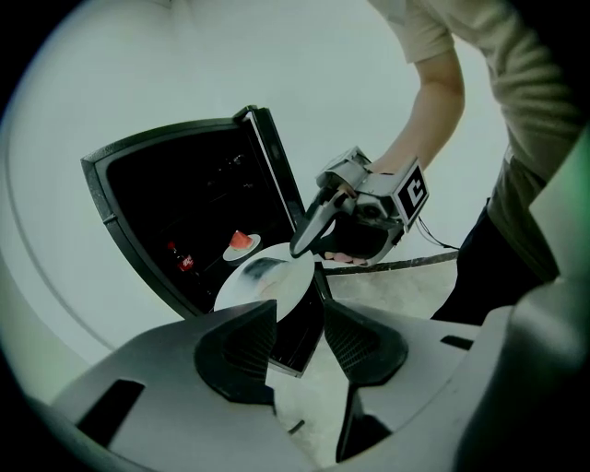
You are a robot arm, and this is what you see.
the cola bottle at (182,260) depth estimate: 331 millimetres
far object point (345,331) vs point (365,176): point (365,176)
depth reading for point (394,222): 139 millimetres
